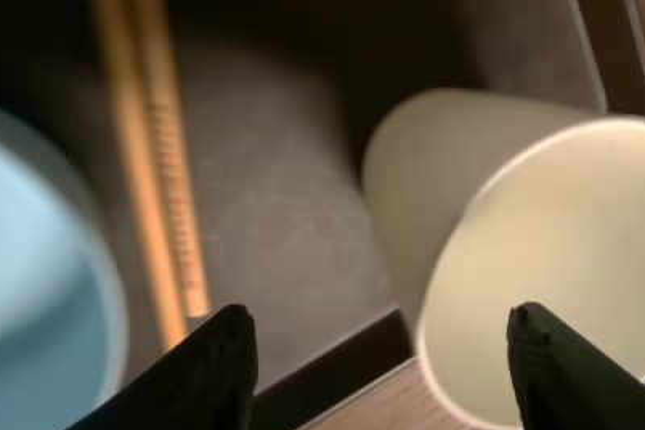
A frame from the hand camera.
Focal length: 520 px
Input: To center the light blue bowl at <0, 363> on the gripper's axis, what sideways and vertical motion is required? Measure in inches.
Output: 4.5 inches left, 2.2 inches down
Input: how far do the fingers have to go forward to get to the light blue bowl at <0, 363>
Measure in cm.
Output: 4.0 centimeters
